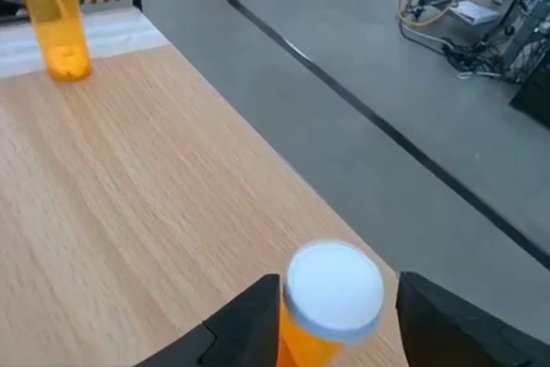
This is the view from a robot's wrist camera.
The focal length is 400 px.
- the move, not forward, that aims the claw at the orange bottle @ (316, 333)?
- Left by 0.3 inches, then down by 0.2 inches.
